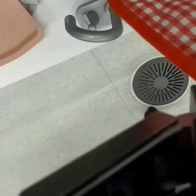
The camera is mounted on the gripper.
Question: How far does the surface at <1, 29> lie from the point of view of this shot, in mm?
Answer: 690

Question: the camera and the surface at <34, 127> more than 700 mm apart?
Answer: yes

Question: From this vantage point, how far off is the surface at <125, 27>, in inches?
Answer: 26.1

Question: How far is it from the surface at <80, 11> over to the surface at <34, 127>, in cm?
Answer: 86.5

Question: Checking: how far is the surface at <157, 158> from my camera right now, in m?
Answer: 0.114

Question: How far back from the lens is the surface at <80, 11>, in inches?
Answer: 26.1

